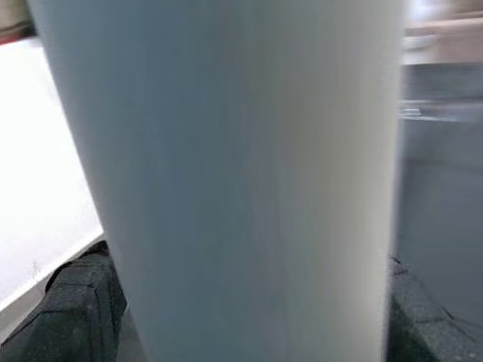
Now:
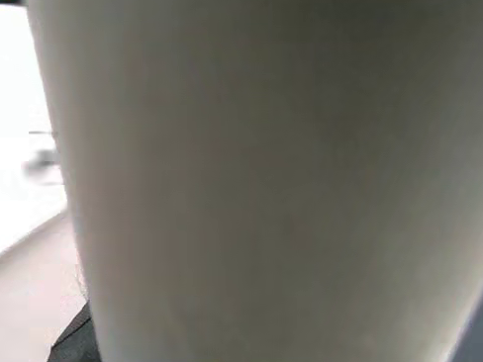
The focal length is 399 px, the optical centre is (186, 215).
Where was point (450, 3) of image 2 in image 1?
out of view
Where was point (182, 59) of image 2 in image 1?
out of view
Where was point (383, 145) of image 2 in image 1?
out of view
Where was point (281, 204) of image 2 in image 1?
out of view
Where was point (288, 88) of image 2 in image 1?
out of view
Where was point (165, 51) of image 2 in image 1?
out of view
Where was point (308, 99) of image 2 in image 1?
out of view
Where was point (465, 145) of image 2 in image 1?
out of view
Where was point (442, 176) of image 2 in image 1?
out of view
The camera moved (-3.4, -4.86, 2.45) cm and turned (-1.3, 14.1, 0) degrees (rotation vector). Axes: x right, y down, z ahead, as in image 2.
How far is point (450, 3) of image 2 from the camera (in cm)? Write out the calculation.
Match in image 1: out of view, so can't triangulate
Depth by eye ≈ 3.6 cm
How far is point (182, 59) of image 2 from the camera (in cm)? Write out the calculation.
Match in image 1: out of view, so can't triangulate
Depth by eye ≈ 4.0 cm
